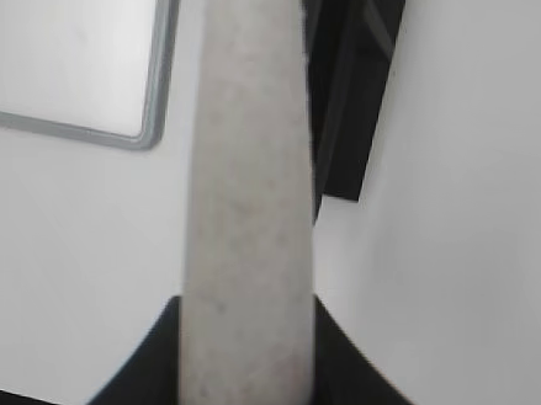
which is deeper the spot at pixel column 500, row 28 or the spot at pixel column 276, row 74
The spot at pixel column 500, row 28
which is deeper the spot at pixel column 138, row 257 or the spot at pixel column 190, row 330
The spot at pixel column 138, row 257
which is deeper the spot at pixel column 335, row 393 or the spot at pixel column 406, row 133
The spot at pixel column 406, row 133
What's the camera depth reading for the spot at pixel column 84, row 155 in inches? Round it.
Approximately 13 inches
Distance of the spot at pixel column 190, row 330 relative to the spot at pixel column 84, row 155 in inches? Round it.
Approximately 11 inches
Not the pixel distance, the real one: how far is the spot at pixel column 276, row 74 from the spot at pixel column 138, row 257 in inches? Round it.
Approximately 11 inches
